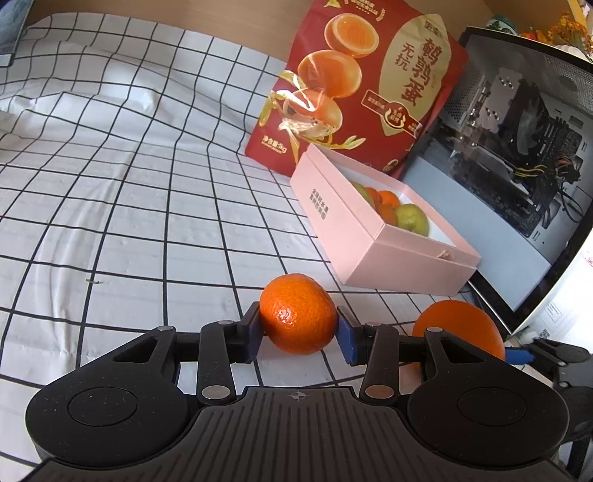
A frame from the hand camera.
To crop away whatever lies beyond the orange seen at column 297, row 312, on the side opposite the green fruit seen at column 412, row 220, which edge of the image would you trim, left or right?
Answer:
Left
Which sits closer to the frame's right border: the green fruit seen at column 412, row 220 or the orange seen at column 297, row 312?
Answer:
The green fruit
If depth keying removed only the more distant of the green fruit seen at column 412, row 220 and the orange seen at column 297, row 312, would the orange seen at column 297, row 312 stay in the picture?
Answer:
Yes
